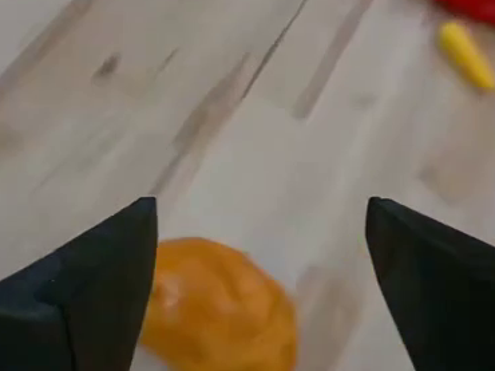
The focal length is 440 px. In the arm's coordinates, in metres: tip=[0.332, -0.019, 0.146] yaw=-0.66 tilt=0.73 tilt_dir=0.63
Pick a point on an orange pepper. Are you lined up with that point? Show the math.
Orange pepper: at (214, 306)
Going straight down, the gripper lands at: (191, 254)
Error right in the picture ≈ 0.010 m
Error up in the picture ≈ -0.023 m
Picture right, in the arm's axes = (cos(yaw), sin(yaw)) = (cos(-0.66), sin(-0.66)) = (0.790, -0.613)
Picture up, in the arm's axes = (-sin(yaw), cos(yaw)) = (0.613, 0.790)
Move = error right × picture right + error up × picture up = 0.010 × (0.790, -0.613) + (-0.023) × (0.613, 0.790) = (-0.006, -0.024) m
Goal = tip + move = (0.332, -0.019) + (-0.006, -0.024) = (0.326, -0.043) m
Distance to move = √((-0.006)² + (-0.024)²) = 0.025 m
Lined up (within 0.02 m)? 0.025 ≥ 0.02, so no
